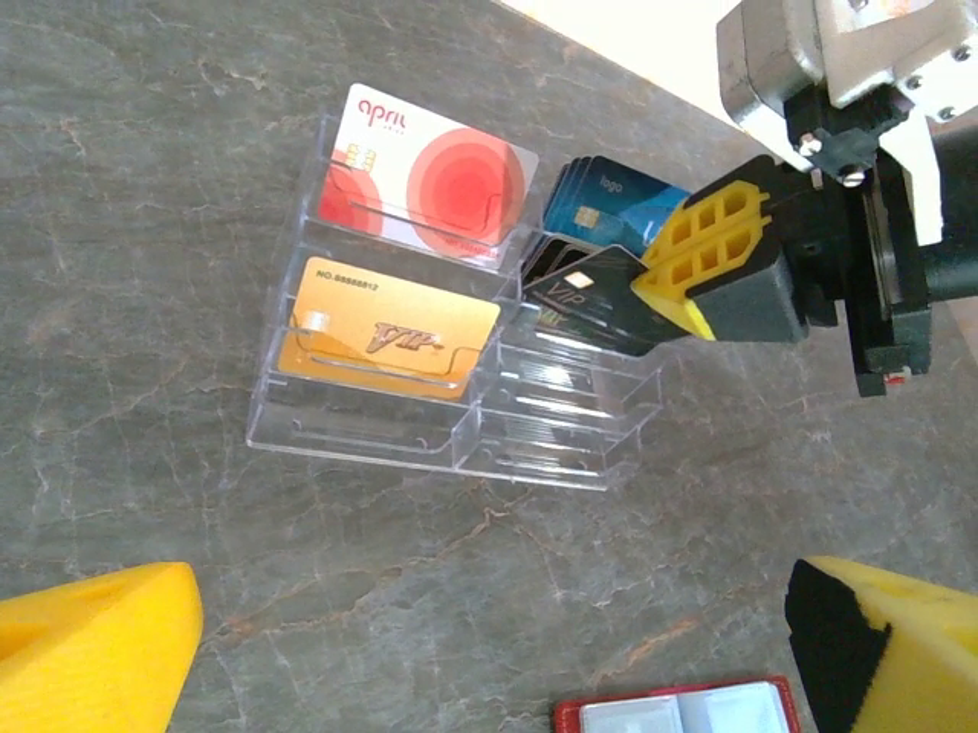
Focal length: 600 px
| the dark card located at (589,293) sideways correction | 4 centimetres right. |
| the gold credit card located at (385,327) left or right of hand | Left. |
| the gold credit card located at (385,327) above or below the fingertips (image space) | Above. |
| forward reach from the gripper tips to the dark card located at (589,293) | 19 centimetres. |
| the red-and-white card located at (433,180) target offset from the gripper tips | 2 centimetres left / 3 centimetres up / 19 centimetres forward. |
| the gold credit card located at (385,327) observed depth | 26 centimetres. |
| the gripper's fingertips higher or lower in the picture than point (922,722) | Higher. |
